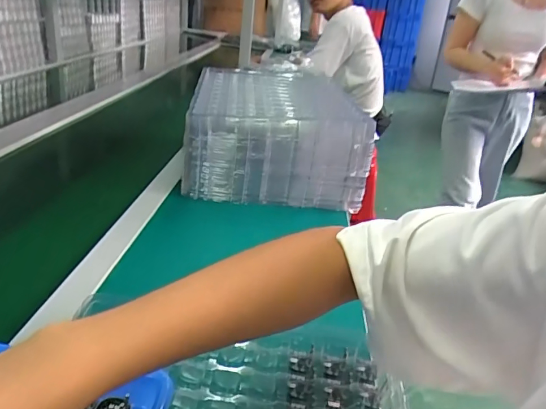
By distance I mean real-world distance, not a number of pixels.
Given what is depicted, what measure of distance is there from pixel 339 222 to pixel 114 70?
1.683 m

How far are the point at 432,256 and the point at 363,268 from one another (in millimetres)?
49

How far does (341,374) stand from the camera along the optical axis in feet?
1.361

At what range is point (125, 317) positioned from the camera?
24.6cm

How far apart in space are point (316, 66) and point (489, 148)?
77.4 centimetres

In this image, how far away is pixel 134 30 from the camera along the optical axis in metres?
2.288

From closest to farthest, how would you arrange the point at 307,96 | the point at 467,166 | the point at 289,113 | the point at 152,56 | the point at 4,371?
the point at 4,371, the point at 289,113, the point at 307,96, the point at 467,166, the point at 152,56

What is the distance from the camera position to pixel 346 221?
78.1 centimetres

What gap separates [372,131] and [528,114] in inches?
55.70

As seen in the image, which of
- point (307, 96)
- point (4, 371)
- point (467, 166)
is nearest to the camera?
point (4, 371)

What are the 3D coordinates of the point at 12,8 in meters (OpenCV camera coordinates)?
(-0.820, -0.616, 1.414)

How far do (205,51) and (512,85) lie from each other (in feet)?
5.136

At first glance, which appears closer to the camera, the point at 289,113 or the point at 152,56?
the point at 289,113

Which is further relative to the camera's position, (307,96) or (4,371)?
(307,96)

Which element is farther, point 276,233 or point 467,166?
point 467,166

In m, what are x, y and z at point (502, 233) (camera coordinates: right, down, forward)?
(0.131, 0.016, 0.256)

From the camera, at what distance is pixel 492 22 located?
1.655m

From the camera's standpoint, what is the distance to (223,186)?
2.359 feet

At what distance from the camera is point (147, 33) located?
2384mm

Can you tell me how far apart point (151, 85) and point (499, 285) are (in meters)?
1.245

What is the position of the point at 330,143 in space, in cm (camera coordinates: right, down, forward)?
(9.2, -9.7, 71.4)

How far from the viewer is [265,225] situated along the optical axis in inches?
30.07

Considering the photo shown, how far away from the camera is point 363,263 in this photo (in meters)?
0.312
